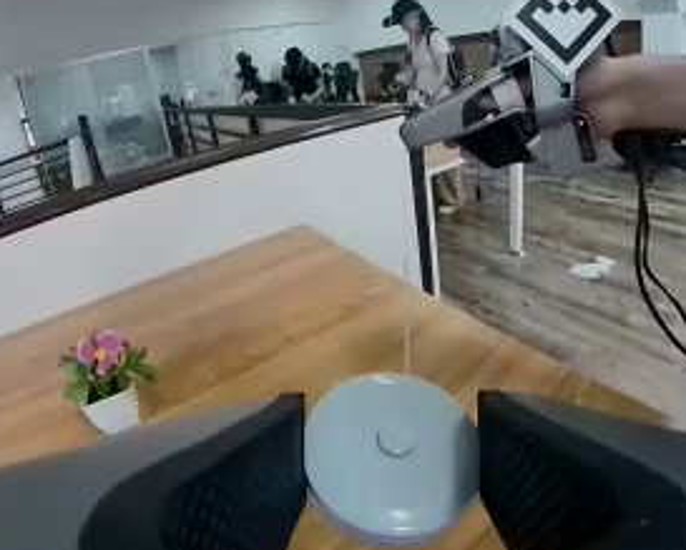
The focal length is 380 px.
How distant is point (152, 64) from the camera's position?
458.5 cm

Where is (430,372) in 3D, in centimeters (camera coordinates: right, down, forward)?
(12.0, 13.8, 51.6)

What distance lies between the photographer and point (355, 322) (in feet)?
2.115

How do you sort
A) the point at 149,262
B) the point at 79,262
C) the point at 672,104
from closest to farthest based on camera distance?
the point at 672,104 → the point at 79,262 → the point at 149,262

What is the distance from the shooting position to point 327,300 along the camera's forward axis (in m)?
0.714

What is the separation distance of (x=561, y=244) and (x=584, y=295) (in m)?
0.535

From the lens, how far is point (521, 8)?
7.86 inches

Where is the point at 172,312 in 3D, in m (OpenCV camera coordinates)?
(-0.345, 0.081, 0.751)

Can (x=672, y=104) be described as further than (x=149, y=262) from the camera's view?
No

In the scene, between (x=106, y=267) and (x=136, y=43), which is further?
(x=136, y=43)

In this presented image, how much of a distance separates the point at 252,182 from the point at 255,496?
3.071 feet

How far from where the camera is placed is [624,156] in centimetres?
25.2

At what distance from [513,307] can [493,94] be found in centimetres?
168.4

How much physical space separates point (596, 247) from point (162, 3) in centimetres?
595.3

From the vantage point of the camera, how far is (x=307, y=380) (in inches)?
21.43

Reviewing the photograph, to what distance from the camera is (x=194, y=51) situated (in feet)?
15.738

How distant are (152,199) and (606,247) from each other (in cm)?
232.3

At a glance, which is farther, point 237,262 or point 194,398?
point 237,262

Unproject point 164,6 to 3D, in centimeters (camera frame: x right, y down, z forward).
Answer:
(-262.6, -366.3, 431.6)

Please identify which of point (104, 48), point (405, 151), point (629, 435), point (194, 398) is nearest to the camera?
point (629, 435)

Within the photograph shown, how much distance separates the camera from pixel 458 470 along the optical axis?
90 millimetres

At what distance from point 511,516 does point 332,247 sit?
83.7cm

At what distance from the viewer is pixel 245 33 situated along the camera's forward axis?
197.11 inches
